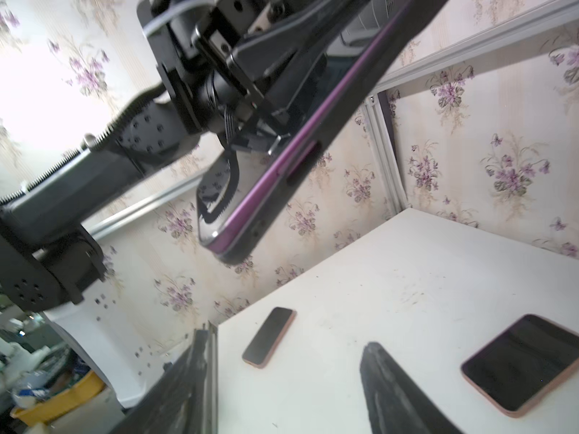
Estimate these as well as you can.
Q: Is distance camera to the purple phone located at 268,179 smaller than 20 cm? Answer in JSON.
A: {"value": true}
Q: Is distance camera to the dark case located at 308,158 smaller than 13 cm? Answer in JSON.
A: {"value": true}
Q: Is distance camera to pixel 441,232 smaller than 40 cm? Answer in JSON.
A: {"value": false}
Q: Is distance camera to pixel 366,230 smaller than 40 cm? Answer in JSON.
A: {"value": false}
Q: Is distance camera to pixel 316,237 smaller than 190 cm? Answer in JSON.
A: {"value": true}
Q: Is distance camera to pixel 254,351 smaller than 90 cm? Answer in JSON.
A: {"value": true}
